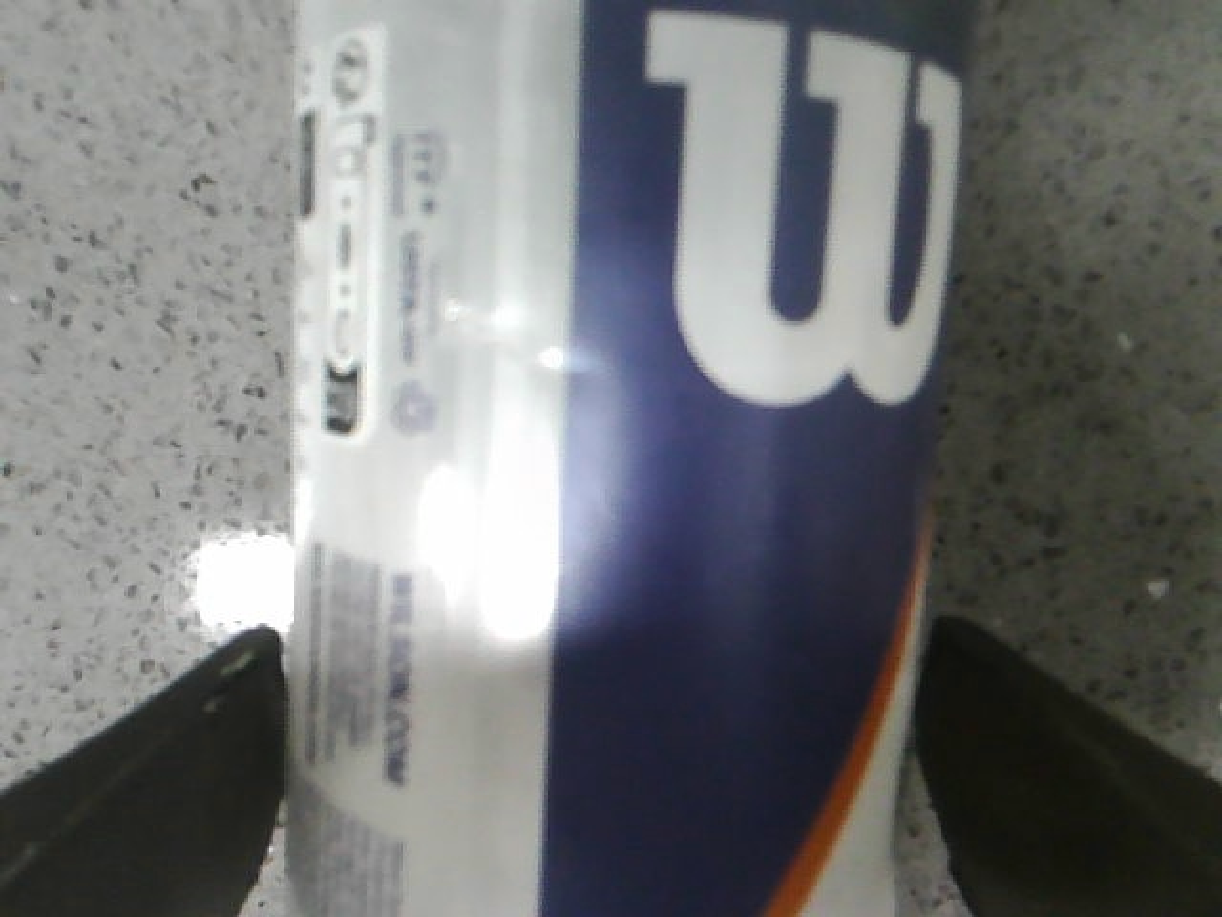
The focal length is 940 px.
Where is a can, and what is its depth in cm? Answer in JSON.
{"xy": [625, 243], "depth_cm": 7.8}
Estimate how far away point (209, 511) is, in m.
0.160
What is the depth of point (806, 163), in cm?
7.9
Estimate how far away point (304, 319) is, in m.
0.096
